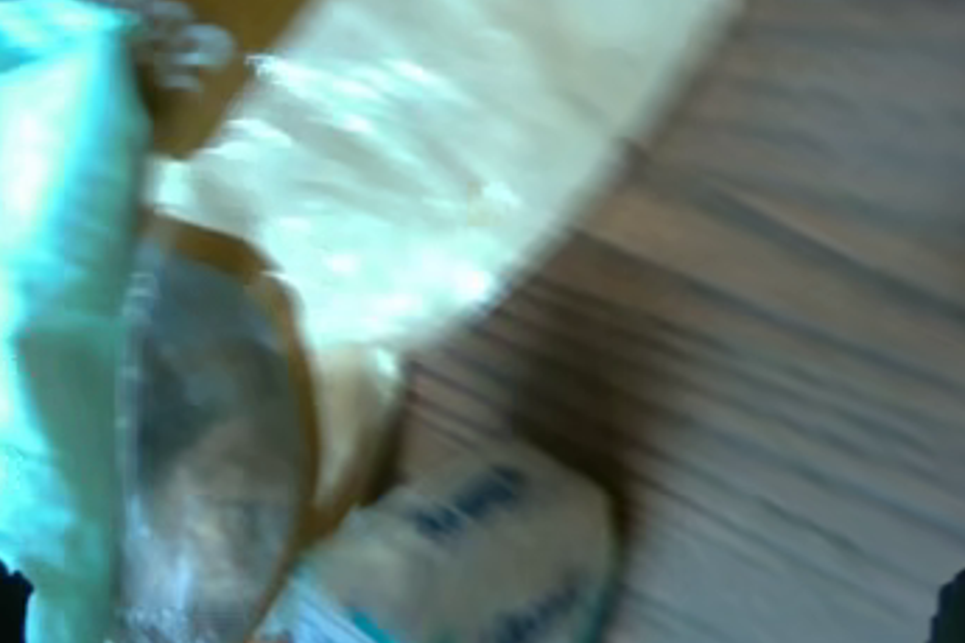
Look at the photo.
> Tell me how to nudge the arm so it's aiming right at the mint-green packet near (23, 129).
Left: 0.060 meters; up: 0.041 meters.
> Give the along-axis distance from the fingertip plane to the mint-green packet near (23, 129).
About 0.039 meters.
